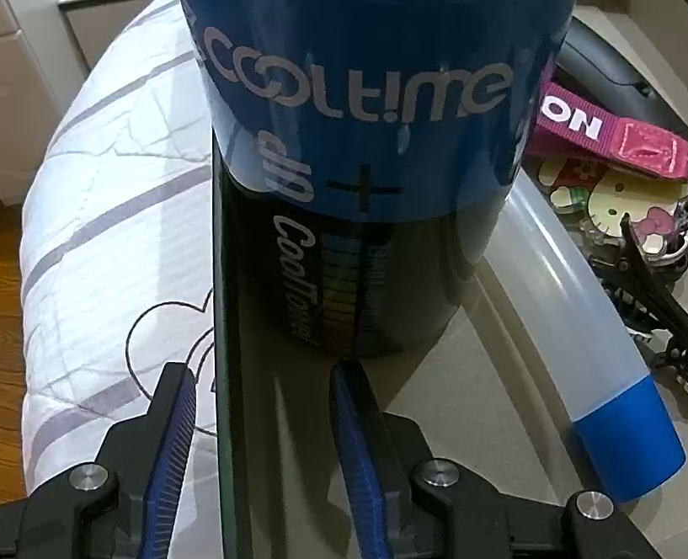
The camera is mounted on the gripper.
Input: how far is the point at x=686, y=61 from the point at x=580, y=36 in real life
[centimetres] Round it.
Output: 7 cm
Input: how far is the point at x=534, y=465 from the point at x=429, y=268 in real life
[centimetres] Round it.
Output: 7 cm
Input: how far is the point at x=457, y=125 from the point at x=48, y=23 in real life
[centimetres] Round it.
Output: 96 cm
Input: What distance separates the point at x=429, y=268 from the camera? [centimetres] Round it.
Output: 11 cm
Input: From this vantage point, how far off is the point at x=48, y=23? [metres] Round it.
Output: 0.74 m
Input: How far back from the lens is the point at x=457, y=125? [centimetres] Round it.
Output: 7 cm
